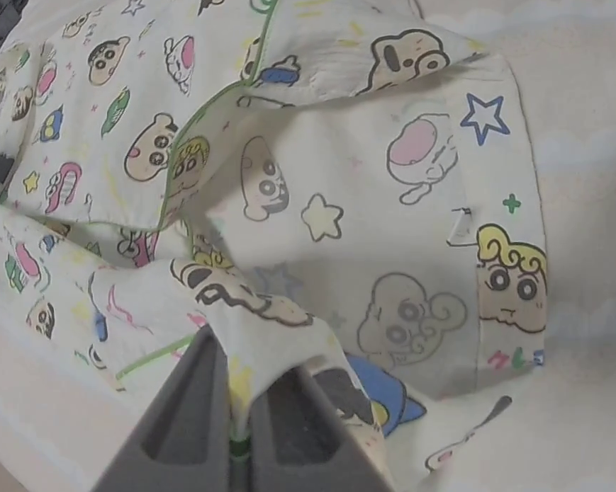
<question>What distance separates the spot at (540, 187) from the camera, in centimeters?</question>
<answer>That's 16.0 centimeters.</answer>
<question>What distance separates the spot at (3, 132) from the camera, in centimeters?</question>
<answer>That's 31.1 centimeters.</answer>
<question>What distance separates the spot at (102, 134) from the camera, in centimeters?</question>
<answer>That's 25.0 centimeters.</answer>
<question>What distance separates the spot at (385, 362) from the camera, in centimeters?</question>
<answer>That's 17.4 centimeters.</answer>
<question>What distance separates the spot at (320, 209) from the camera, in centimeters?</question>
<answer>That's 18.7 centimeters.</answer>
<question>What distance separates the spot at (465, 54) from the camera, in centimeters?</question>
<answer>That's 15.2 centimeters.</answer>
